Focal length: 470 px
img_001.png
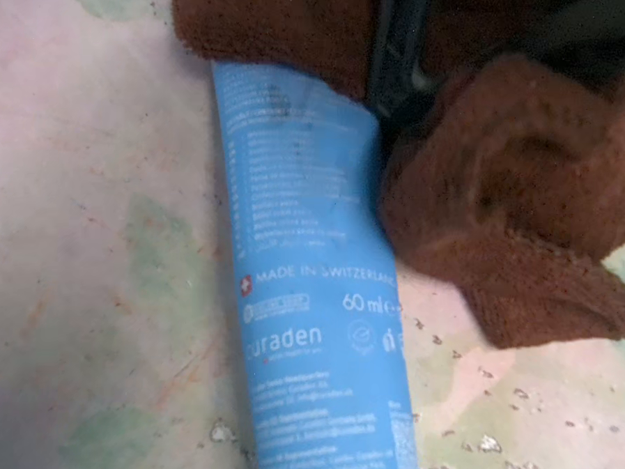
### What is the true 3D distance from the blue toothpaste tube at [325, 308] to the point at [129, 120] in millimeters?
75mm

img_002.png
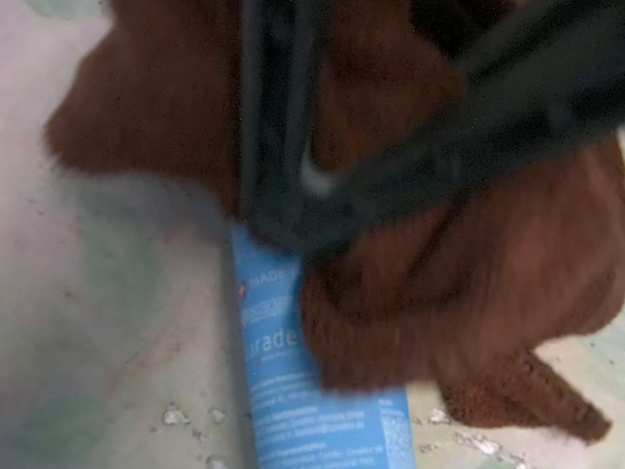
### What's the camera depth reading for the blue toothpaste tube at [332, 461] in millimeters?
76mm

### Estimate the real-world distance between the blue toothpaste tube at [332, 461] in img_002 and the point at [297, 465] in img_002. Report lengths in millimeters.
6mm

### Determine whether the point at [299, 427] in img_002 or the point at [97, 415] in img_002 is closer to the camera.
The point at [299, 427] in img_002

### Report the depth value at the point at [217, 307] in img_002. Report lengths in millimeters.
113mm

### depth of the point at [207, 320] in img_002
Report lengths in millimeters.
112mm

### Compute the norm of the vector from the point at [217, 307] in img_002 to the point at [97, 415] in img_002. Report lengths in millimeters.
34mm

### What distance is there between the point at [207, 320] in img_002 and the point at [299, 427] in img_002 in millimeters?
41mm

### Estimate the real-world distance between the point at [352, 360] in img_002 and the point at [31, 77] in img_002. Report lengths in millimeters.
115mm

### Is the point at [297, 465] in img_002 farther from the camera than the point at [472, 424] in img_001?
No

